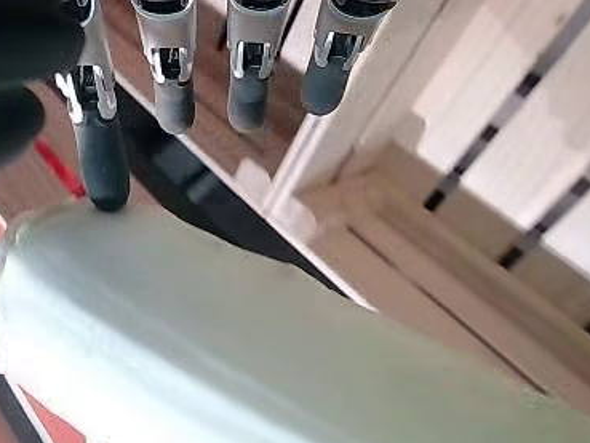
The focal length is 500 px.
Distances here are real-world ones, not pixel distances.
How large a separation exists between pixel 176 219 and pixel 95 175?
2.3cm

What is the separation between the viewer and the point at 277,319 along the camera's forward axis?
114mm

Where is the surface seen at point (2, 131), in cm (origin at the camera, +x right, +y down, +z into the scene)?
(-3.7, -1.1, 6.0)

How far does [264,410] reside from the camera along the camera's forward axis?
10.2 cm

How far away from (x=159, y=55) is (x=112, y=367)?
0.310 ft

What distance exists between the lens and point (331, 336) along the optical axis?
4.59 inches

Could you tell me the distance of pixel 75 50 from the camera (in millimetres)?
68

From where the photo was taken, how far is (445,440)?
0.112m

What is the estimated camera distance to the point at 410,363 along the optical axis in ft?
0.406

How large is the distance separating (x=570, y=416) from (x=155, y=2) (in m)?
0.140

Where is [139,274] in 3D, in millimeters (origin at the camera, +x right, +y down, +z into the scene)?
(-34, 12, 108)

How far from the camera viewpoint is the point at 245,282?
0.389 feet

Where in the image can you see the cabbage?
(365, 439)

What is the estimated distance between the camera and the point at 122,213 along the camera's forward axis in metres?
0.119

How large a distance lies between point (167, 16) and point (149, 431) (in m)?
0.105
